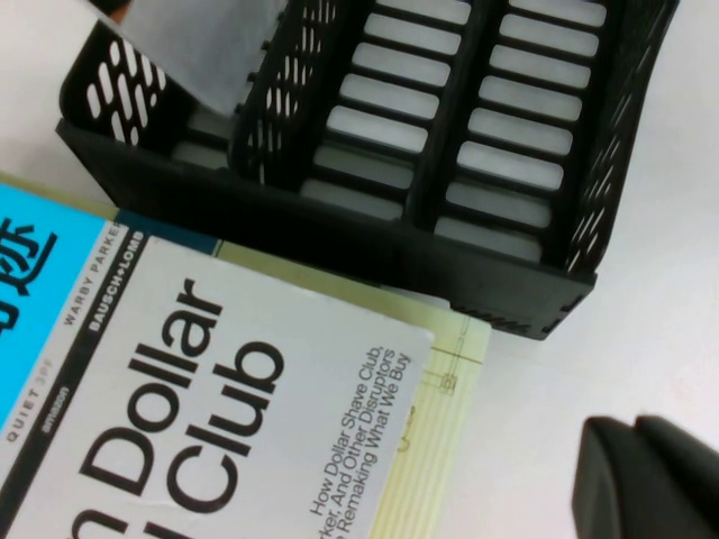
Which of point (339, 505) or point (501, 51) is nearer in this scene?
point (339, 505)

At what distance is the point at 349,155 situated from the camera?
0.40 metres

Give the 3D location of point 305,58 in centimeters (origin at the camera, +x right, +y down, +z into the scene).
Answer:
(-2.7, -12.6, 37.2)

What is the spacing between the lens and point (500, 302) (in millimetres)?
324

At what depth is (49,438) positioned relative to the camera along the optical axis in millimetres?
221

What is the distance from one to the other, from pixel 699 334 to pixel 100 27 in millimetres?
339

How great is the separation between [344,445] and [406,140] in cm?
23.2

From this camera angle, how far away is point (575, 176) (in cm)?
39.2

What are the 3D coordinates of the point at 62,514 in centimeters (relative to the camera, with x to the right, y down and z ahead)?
(-9.2, 7.2, 21.4)

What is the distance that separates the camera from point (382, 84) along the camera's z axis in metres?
0.41

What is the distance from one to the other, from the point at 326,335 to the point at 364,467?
0.04 metres

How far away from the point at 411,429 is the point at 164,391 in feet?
0.28

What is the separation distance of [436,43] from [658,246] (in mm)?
182

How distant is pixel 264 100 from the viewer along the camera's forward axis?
318 millimetres

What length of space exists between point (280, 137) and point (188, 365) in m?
0.17

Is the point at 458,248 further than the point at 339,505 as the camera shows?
Yes

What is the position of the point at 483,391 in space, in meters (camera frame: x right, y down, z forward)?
(0.068, 0.055, 0.355)

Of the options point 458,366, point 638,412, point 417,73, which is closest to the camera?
point 458,366

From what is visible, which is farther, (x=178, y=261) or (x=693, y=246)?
(x=693, y=246)

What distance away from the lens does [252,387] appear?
22.5 centimetres

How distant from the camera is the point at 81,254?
240 mm

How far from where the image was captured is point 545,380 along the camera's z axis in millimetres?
357

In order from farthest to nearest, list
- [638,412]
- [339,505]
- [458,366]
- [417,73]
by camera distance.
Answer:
[417,73] → [638,412] → [458,366] → [339,505]
